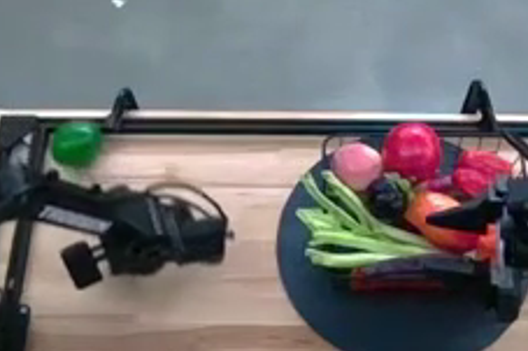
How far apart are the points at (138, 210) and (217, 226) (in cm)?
12.7
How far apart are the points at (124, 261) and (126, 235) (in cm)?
6.2
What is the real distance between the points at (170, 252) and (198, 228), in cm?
6.0
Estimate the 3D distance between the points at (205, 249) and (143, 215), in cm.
12.5
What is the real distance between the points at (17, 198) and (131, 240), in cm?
17.2
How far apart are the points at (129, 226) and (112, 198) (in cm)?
3.7
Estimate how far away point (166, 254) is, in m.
0.908
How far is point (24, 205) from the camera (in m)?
0.740
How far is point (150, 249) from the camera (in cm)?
88.1
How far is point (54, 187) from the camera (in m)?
0.772
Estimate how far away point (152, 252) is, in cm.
88.8
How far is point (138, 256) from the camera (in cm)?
92.5
